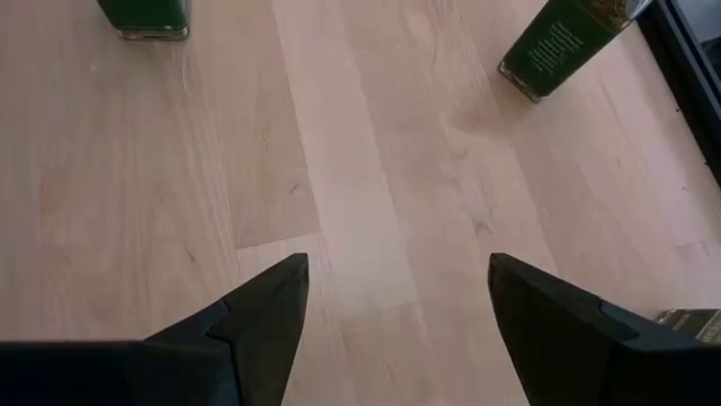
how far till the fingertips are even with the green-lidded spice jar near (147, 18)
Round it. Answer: About 14 cm
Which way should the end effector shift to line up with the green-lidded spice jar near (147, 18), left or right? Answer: Left
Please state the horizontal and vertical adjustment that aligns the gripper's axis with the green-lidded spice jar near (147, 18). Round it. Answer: Left by 14 cm / up by 8 cm
